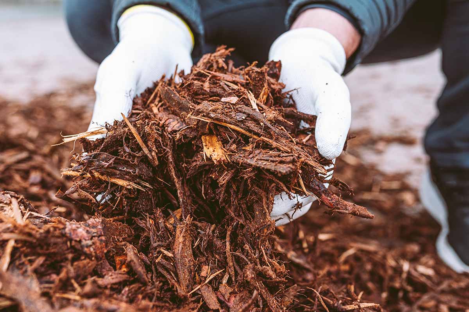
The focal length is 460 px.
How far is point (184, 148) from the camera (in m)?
0.421
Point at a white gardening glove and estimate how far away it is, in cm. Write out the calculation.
Location: (314, 98)
Opposite edges: (302, 215), (316, 29)
Size in the image = √((316 − 302)² + (215 − 29)²) = 187 px
True size ≈ 19.2 cm
Distance = focal length × true size ÷ size in the image = 460 × 19.2 ÷ 187 = 47.2 cm
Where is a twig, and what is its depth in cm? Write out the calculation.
Location: (81, 135)
Opposite edges: (51, 145), (106, 129)
Size in the image = √((106 − 51)² + (145 − 129)²) = 57 px
True size ≈ 5.3 cm
Distance = focal length × true size ÷ size in the image = 460 × 5.3 ÷ 57 = 42.8 cm
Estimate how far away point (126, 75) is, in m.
0.486
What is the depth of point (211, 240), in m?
0.397
